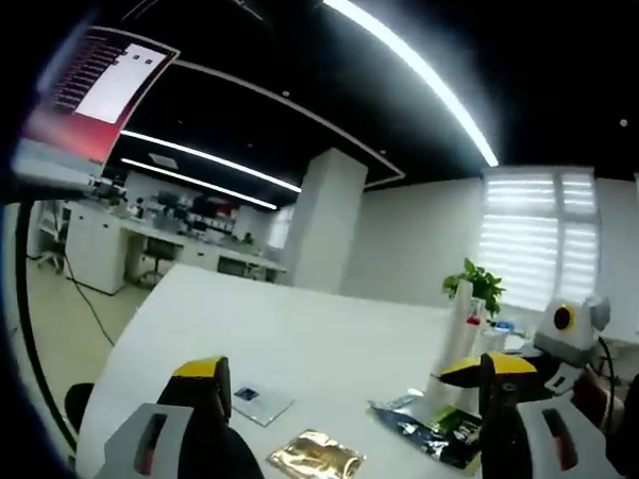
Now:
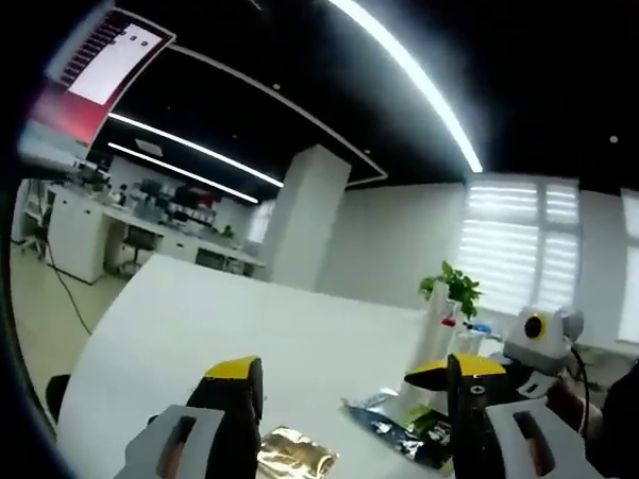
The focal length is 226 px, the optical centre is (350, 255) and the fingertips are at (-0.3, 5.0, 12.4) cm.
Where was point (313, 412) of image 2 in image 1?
[340, 415]
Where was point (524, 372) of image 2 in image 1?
[553, 365]
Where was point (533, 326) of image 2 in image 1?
[561, 317]
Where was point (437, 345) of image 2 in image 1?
[462, 344]
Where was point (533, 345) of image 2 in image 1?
[562, 336]
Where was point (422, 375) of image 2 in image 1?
[455, 374]
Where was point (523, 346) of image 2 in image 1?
[553, 337]
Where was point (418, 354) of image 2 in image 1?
[444, 354]
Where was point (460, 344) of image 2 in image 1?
[487, 342]
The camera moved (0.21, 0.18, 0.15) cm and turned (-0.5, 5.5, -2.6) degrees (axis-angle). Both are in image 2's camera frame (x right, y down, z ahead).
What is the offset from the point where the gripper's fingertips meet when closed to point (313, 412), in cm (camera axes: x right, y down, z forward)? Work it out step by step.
Match in image 1: (340, 415)
Lens distortion: too large to triangulate
Estimated depth ~ 20.1 cm
Right of the camera ~ -4.1 cm
Down from the camera ~ 17.2 cm
Offset = (right, down, depth) - fingertips = (-4.1, 17.2, 20.1) - (-0.3, 5.0, 12.4) = (-3.8, 12.2, 7.7) cm
Between the fingers? no
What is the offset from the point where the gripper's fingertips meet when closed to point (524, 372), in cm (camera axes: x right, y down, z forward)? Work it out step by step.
Match in image 1: (553, 365)
Lens distortion: too large to triangulate
Estimated depth ~ 15.9 cm
Right of the camera ~ 18.2 cm
Down from the camera ~ 12.2 cm
Offset = (right, down, depth) - fingertips = (18.2, 12.2, 15.9) - (-0.3, 5.0, 12.4) = (18.5, 7.2, 3.5) cm
Between the fingers? no
